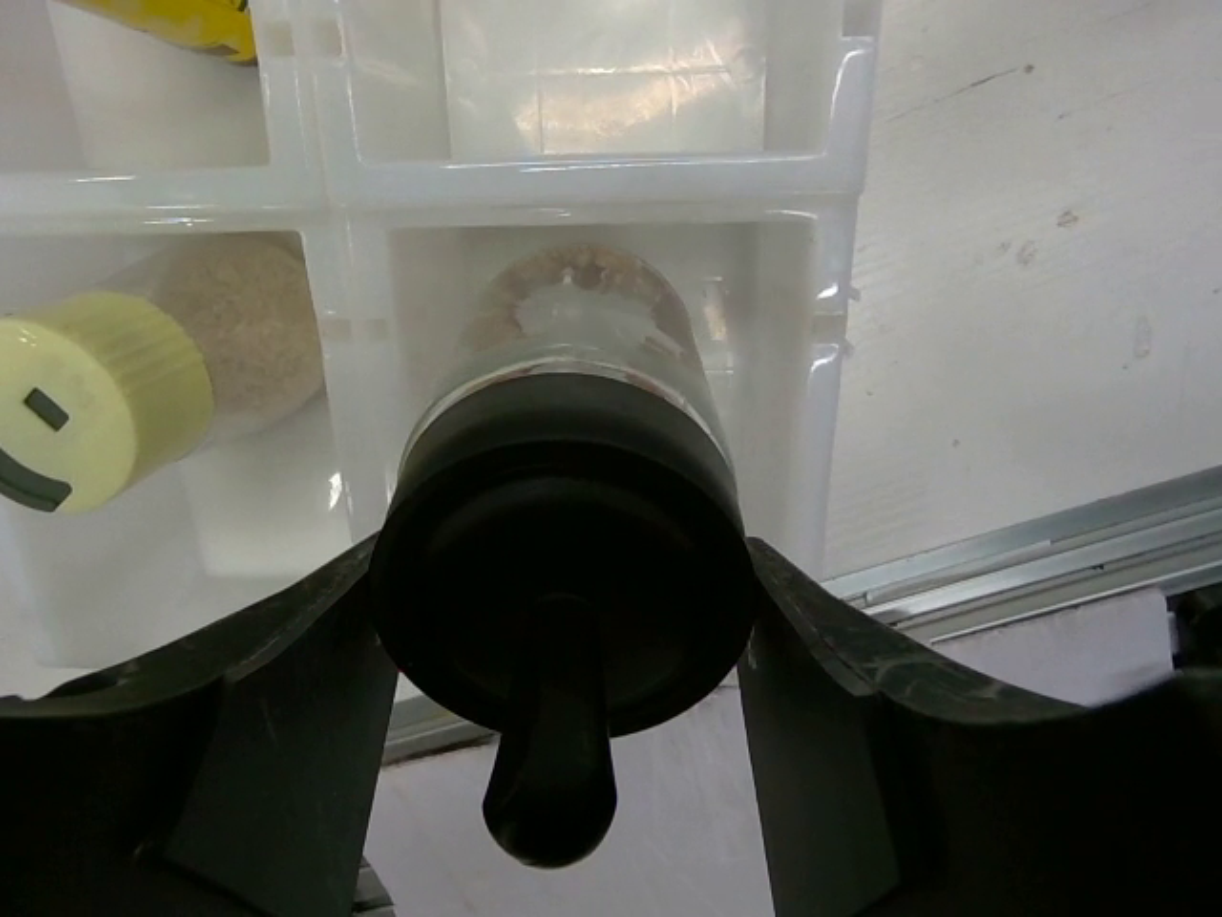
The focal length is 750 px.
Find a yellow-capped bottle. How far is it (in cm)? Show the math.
Pixel: (86, 411)
Endpoints: (109, 277), (183, 455)
Size in pixels = √((183 - 109)² + (455 - 277)²) = 193 px
Actual size ≈ 4.6 cm
Distance from the camera = focal length · actual size / size in pixels = 750 · 4.6 / 193 = 17.9 cm
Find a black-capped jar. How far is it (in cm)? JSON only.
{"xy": [558, 545], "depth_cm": 11.2}
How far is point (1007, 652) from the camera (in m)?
0.30
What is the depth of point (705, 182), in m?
0.16
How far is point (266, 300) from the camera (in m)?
0.22
